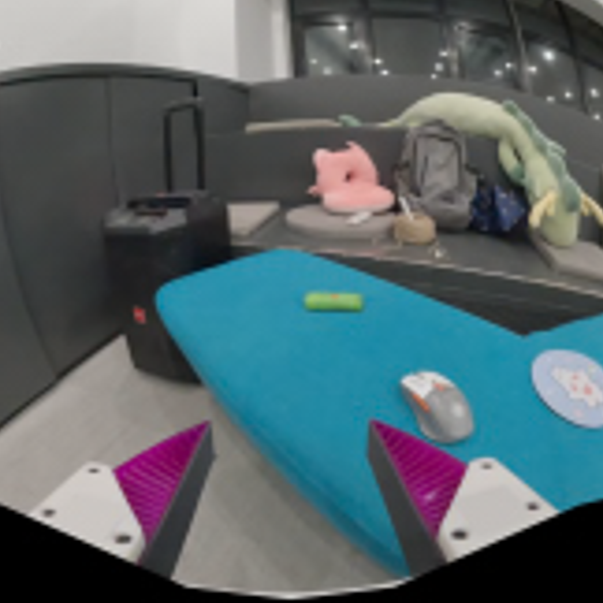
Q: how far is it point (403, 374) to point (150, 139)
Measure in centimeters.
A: 136.5
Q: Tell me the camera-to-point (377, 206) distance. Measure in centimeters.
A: 120.6
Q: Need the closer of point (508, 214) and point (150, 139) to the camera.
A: point (508, 214)
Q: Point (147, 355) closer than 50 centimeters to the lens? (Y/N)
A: N
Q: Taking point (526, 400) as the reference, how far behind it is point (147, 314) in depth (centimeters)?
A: 52.5
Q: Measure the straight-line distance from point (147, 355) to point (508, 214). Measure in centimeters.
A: 141.1
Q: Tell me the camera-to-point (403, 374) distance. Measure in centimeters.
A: 46.0
